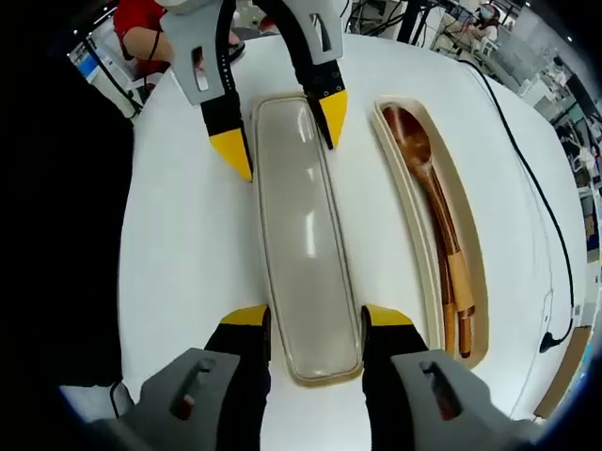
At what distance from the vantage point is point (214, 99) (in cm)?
8.6

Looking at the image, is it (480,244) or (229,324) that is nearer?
(229,324)

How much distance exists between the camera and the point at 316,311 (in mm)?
118

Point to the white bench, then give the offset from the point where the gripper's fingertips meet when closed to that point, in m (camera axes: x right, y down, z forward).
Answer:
(188, 235), offset (-0.106, -0.044, 0.004)

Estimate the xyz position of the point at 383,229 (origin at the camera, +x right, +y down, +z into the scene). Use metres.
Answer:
(0.050, 0.007, 0.132)

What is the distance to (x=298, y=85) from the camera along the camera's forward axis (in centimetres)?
16.9

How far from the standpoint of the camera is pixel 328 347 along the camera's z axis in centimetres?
11.2

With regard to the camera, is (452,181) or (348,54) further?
(348,54)

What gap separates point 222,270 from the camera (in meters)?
0.125

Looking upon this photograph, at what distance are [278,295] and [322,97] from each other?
0.131 metres

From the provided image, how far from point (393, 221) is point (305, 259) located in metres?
0.068

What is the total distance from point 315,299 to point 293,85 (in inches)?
7.74

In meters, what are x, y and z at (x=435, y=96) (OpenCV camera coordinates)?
(0.150, -0.151, 0.172)

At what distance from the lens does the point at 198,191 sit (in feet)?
0.460

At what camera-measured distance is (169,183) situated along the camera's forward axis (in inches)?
5.62

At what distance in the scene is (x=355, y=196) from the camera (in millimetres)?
138

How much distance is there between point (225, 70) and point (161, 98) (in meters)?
0.214
